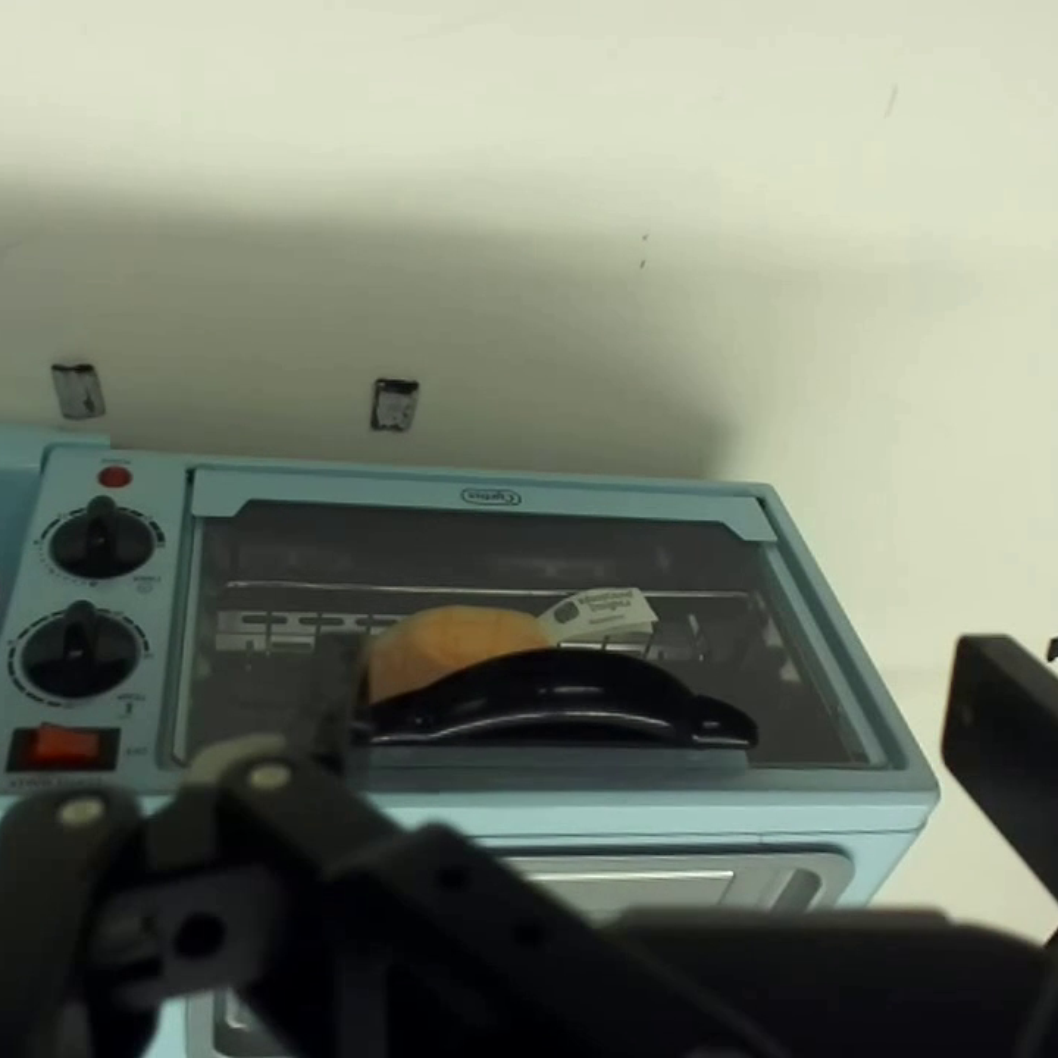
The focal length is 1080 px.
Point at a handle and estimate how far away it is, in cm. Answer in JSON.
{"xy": [540, 695], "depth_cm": 33.6}
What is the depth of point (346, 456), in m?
0.498
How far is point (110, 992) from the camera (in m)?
0.105
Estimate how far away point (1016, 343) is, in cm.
48.9
